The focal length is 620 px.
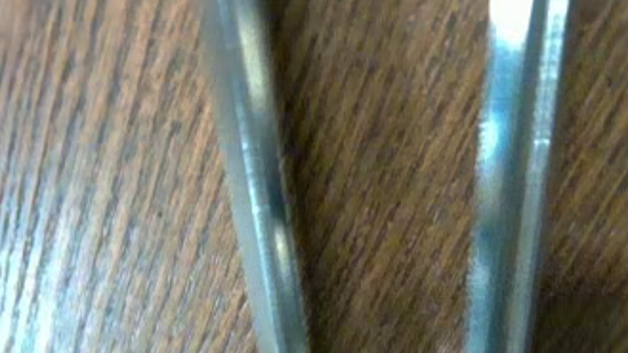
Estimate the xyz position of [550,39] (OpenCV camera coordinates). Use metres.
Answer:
(0.027, -0.016, 0.070)

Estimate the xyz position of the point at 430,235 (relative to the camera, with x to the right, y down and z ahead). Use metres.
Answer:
(0.015, 0.008, 0.079)

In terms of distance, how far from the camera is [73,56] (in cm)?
7.7

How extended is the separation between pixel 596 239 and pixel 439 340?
0.083 feet

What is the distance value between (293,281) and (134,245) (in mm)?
21

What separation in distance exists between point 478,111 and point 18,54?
0.178 feet

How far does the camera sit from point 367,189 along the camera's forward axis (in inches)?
3.07

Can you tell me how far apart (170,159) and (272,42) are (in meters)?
0.02

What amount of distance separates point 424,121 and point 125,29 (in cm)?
3.6

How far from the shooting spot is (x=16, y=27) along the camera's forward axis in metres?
0.08

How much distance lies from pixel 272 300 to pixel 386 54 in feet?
0.12

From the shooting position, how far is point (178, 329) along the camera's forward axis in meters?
0.09

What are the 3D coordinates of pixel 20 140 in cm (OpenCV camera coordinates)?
(-3.6, -0.4, 8.0)

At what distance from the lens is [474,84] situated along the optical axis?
2.87 inches

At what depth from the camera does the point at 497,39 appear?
7.1 centimetres

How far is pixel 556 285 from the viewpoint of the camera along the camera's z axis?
0.08m

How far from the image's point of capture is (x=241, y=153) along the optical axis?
0.08 meters

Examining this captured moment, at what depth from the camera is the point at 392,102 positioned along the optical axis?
0.07 meters
